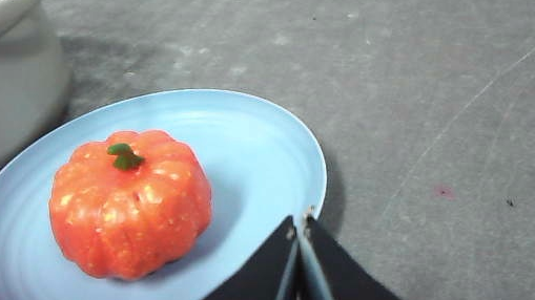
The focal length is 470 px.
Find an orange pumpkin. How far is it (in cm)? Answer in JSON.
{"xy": [130, 213], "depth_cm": 21.8}
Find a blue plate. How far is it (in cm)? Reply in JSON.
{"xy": [262, 158], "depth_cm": 31.3}
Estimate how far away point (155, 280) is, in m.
0.248
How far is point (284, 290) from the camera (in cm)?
9.4
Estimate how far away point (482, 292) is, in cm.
23.1
